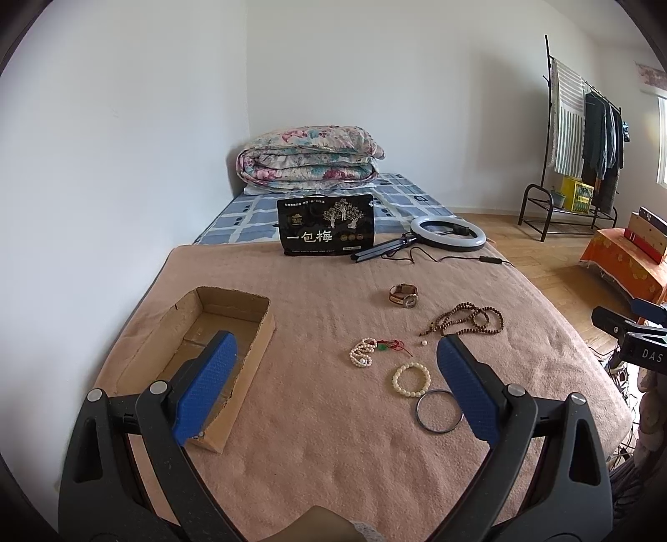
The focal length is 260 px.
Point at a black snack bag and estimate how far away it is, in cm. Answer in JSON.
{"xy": [327, 227], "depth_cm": 63.1}
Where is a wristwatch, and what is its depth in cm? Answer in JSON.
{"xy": [403, 295], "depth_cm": 51.6}
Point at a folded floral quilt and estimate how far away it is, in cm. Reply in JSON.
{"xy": [308, 158], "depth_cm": 120.0}
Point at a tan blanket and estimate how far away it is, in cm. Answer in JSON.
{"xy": [316, 417], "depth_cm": 29.3}
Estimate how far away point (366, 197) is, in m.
0.60
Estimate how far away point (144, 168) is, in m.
0.50
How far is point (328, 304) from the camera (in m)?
0.49
